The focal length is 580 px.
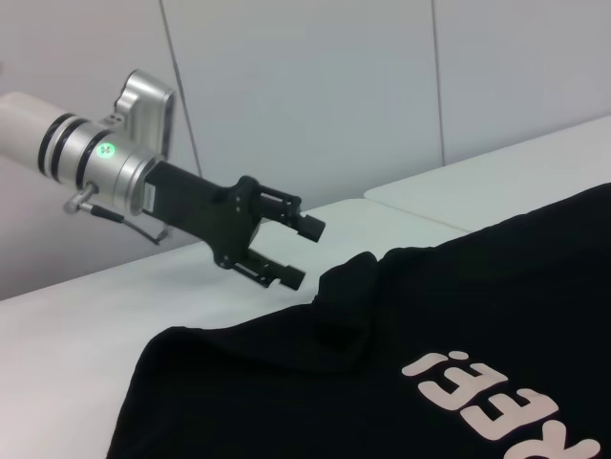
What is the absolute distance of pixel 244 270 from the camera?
52.0 centimetres

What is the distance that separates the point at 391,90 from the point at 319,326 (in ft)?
1.693

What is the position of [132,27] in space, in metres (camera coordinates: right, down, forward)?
(-0.224, -0.255, 0.732)

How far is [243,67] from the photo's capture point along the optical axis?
79.6 centimetres

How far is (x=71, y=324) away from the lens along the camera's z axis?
58.5cm

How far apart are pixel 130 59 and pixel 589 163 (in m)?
0.637

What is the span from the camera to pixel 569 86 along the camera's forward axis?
1019 millimetres

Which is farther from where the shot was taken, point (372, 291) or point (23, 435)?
point (372, 291)

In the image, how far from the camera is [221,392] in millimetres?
416

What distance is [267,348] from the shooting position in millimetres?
462

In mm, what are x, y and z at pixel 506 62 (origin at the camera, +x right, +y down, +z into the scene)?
(320, -275, 957)

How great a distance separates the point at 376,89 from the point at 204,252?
370mm

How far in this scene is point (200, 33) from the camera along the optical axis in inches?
30.07

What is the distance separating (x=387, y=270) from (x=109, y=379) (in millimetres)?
272

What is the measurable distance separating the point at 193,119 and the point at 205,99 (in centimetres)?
3.1

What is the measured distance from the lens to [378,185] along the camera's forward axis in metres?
0.927

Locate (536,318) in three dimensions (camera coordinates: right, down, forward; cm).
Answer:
(17.3, 6.8, 45.0)

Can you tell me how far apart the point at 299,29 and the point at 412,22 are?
7.20 inches

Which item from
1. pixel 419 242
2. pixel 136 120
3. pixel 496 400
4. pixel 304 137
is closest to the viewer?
pixel 496 400

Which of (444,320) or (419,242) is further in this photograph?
(419,242)

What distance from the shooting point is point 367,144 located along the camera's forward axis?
35.37 inches

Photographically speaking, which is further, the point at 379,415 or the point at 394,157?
the point at 394,157

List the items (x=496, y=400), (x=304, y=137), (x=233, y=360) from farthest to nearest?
(x=304, y=137)
(x=233, y=360)
(x=496, y=400)
